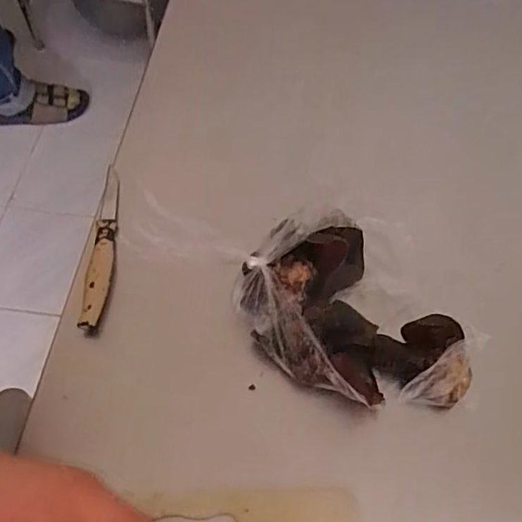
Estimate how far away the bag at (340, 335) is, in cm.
37.6
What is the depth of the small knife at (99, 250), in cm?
42.4
